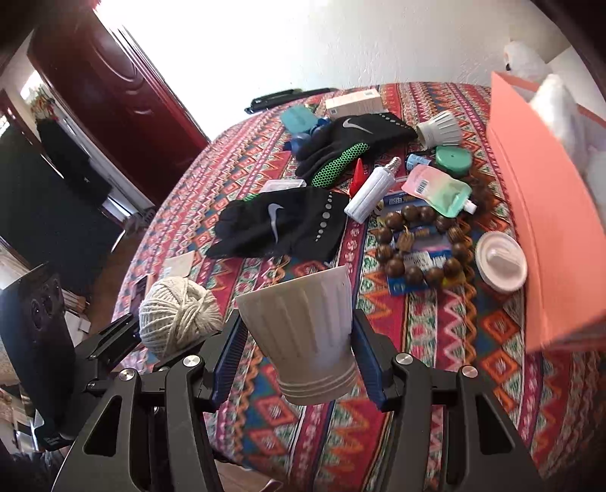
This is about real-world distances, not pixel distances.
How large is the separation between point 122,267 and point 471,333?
2.281 metres

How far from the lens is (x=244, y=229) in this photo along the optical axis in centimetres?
32.6

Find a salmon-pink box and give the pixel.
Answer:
[542,212]

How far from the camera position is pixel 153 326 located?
11.3 cm

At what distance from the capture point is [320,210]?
29.0 cm

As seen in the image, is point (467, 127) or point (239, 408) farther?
point (467, 127)

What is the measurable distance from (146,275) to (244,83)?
28.77 inches

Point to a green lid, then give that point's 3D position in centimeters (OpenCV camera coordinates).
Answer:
(453, 159), at (22.1, -14.0, 25.5)

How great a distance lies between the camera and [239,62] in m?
0.587

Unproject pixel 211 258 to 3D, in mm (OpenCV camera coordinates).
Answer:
(-129, 1, 333)

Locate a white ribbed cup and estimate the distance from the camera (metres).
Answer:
[303,329], 0.091 metres

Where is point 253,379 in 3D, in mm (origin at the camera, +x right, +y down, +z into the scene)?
(-48, 133, 228)

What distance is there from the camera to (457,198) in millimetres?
220

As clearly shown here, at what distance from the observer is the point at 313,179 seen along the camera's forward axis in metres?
0.336

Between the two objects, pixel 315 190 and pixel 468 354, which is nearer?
pixel 468 354

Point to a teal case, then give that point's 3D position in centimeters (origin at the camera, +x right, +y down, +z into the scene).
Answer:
[299, 117], at (0.5, -30.3, 44.1)

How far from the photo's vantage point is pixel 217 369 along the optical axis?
7.2cm

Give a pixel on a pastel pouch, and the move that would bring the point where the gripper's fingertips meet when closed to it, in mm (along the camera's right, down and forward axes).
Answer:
[439,189], offset (165, -116, 98)

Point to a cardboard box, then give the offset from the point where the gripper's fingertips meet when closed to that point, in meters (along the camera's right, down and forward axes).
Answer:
[354,102], offset (0.116, -0.353, 0.260)

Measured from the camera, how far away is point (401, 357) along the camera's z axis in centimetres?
7.3

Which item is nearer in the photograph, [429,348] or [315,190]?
[429,348]

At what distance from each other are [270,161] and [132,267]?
0.433 metres

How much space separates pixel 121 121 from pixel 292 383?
1.925 m
